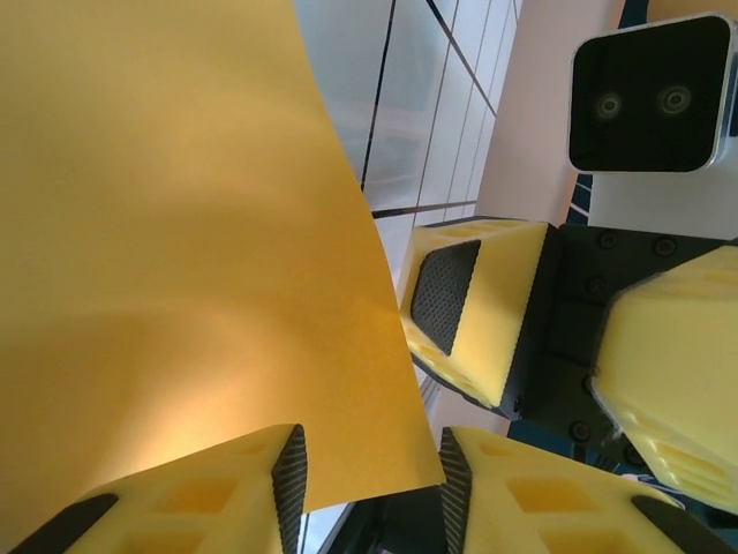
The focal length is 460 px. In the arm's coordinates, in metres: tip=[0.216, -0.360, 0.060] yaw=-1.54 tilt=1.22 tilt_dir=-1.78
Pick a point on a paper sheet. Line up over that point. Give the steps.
Paper sheet: pixel (198, 297)
Spot straight below the gripper: (183, 379)
Error right in the image ≈ 0.013 m
Error up in the image ≈ 0.015 m
Image right, in the arm's axes = (cos(yaw), sin(yaw)) = (cos(-1.54), sin(-1.54)) = (0.031, -1.000)
Image up, in the arm's axes = (-sin(yaw), cos(yaw)) = (1.000, 0.031)
Move = error right × image right + error up × image up = 0.013 × (0.031, -1.000) + 0.015 × (1.000, 0.031) = (0.015, -0.013) m
New position = tip + move = (0.216, -0.360) + (0.015, -0.013) = (0.231, -0.373) m
Distance to move = √(0.015² + (-0.013)²) = 0.01985 m
Lined up before the move (within 0.02 m)? 0.01985 < 0.02, so yes
